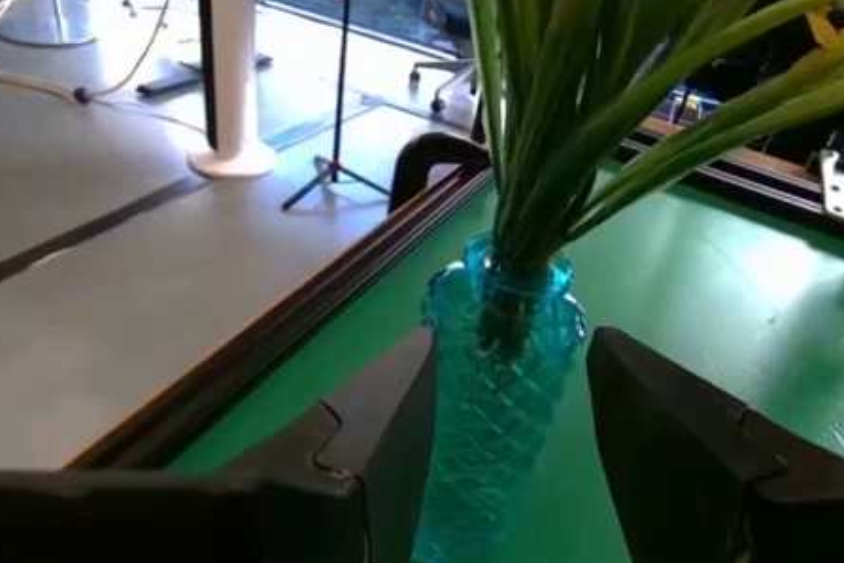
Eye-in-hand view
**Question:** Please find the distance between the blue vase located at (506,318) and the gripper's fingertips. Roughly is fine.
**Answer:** 44 mm

